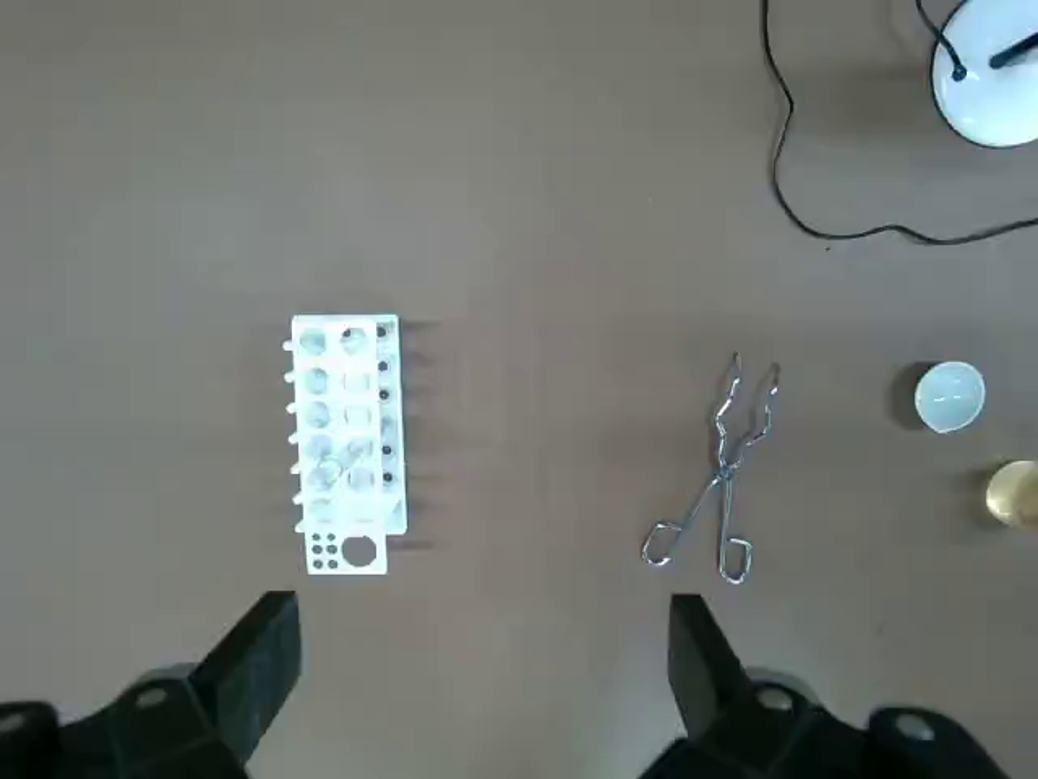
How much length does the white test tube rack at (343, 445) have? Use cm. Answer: 22.5 centimeters
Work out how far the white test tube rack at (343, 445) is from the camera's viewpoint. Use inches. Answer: 20.9 inches
